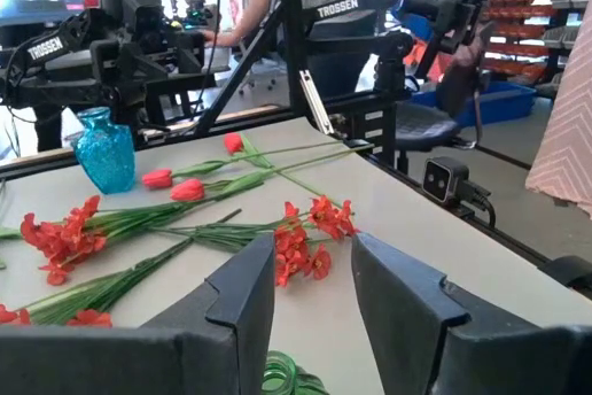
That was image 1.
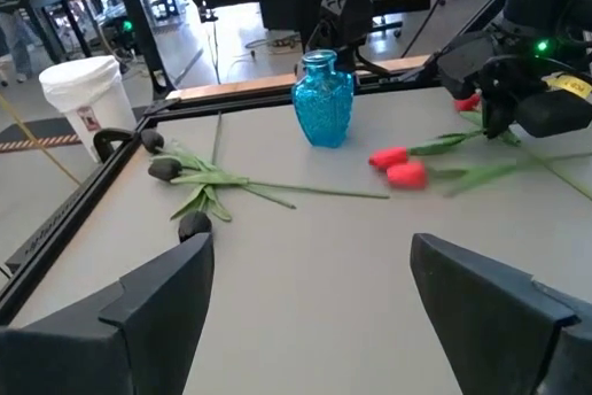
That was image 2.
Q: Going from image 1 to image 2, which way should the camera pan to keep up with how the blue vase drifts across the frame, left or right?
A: right
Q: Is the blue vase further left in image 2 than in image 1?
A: no
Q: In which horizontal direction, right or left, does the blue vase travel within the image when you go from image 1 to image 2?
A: right
